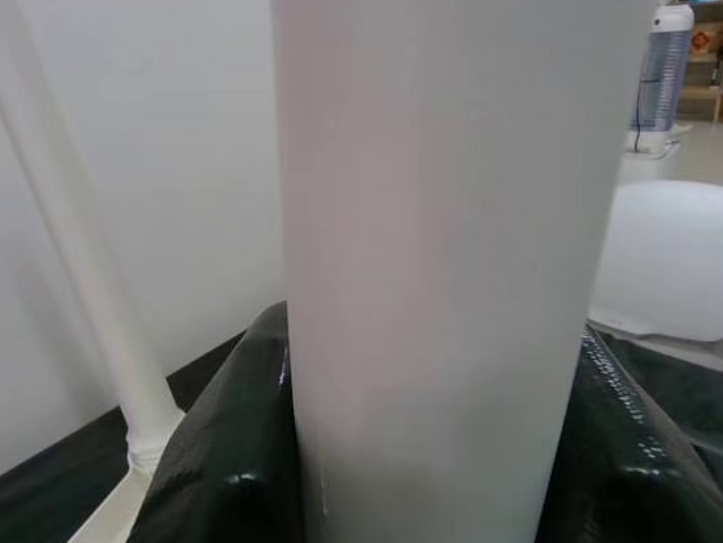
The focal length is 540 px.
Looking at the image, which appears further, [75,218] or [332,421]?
[75,218]

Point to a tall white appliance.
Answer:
(657,69)

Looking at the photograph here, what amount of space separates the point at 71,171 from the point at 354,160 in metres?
0.30

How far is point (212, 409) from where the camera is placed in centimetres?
6.1

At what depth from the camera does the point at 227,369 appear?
0.221ft

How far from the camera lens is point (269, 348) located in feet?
0.23

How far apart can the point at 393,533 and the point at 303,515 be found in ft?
0.04

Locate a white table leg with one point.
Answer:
(444, 252)

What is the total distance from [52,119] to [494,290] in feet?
1.02

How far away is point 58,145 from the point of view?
0.29 metres

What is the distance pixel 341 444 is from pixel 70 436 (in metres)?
0.52

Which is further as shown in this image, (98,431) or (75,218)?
(98,431)

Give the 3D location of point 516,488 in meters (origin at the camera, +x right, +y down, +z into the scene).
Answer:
(0.018, 0.025, 0.061)

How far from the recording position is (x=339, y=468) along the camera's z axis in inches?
2.37

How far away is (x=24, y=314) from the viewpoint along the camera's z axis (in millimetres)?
459

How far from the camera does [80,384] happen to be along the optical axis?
20.11 inches

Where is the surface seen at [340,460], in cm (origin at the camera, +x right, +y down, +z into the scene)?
(-0.2, 2.1, 6.0)

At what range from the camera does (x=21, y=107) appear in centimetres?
27.7
